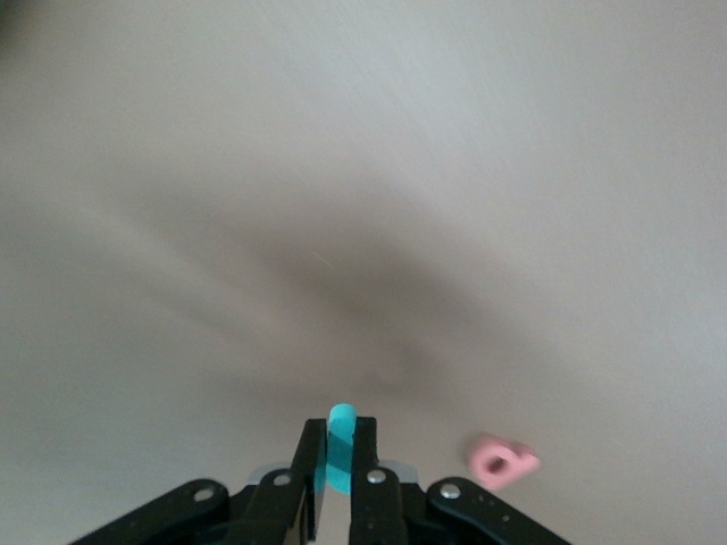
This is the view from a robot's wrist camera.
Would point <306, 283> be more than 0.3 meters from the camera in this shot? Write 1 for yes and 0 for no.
0
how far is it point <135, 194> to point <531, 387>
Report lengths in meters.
roughly 0.221 meters
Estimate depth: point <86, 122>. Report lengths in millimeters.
Its depth is about 201 millimeters.
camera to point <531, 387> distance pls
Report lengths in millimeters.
That's 232 millimeters.
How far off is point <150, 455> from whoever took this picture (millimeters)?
The camera is 249 millimeters from point <150, 455>.
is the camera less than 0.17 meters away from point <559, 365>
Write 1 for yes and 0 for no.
0
